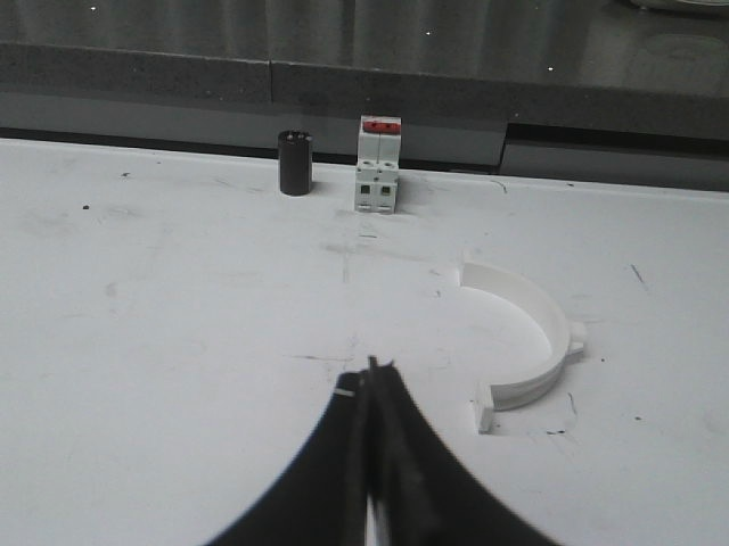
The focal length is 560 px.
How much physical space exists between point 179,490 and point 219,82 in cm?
37.8

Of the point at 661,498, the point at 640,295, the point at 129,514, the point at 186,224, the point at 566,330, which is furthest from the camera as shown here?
the point at 186,224

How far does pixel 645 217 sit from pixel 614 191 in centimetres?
4.8

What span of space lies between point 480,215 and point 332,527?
0.451 metres

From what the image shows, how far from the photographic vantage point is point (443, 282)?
411mm

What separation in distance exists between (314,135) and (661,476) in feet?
1.335

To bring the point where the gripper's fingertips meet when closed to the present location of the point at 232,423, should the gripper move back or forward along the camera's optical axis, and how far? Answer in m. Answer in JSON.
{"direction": "forward", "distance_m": 0.178}

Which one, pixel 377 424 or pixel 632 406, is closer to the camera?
pixel 377 424

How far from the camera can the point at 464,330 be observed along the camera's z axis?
1.208 feet

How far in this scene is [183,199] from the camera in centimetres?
48.8

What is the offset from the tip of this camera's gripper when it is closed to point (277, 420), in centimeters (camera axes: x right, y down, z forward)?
(-4.7, 5.3, 18.1)

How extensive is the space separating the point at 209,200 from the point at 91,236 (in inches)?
3.88

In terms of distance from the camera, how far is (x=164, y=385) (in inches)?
12.36

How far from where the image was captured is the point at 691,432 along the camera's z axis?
0.310m

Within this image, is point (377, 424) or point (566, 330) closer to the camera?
point (377, 424)

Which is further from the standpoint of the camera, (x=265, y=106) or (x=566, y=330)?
(x=265, y=106)

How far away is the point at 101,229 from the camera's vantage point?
44.1cm

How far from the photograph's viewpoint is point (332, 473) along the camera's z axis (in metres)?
0.076

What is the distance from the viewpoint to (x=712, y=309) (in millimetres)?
403

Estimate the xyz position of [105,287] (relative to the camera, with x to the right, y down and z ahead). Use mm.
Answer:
(-173, 19, 382)

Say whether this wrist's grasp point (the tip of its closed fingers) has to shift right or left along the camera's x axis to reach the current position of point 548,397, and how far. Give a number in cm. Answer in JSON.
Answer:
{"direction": "right", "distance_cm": 10.5}

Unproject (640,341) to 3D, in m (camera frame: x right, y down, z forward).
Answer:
(0.183, 0.054, 0.370)

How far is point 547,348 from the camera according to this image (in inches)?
14.15

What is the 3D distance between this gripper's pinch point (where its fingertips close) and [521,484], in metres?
0.193

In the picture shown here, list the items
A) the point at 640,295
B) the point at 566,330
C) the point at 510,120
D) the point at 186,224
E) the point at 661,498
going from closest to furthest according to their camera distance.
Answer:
the point at 661,498 < the point at 566,330 < the point at 640,295 < the point at 186,224 < the point at 510,120

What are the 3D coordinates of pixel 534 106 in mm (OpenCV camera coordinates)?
(159, -140, 515)
